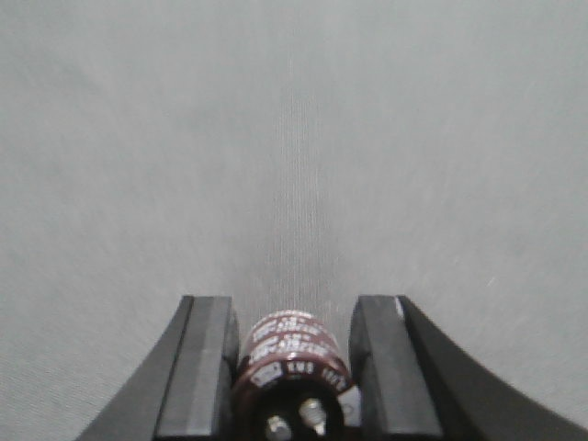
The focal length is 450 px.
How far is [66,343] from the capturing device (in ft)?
0.957

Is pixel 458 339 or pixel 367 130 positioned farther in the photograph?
pixel 367 130

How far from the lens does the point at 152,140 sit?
40.5 centimetres

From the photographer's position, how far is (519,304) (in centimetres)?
31.1

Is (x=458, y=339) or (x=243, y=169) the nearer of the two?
(x=458, y=339)

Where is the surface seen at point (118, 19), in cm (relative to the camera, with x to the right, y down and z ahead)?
(-19.6, -21.1, 51.6)

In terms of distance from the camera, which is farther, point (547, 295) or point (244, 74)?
point (244, 74)

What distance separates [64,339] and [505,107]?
41.6cm

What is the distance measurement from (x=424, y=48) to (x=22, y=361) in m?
0.456

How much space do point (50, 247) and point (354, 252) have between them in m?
0.224

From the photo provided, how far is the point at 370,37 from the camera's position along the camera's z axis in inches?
19.66

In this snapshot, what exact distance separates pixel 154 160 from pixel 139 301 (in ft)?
0.435

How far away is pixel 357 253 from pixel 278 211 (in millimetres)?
70

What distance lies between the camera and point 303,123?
16.50 inches

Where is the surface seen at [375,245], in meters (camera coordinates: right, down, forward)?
(0.062, 0.030, 0.339)

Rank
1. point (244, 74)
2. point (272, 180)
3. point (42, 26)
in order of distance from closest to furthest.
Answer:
point (272, 180) < point (244, 74) < point (42, 26)

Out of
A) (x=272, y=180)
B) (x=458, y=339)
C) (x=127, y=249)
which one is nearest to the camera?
(x=458, y=339)

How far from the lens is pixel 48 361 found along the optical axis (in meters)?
0.285

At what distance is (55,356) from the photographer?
28.6 centimetres

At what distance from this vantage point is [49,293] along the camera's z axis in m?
0.313

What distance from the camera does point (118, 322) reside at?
0.987 feet

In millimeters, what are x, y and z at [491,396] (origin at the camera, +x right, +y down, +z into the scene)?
(32, 30, 73)

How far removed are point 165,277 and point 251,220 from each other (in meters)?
0.076
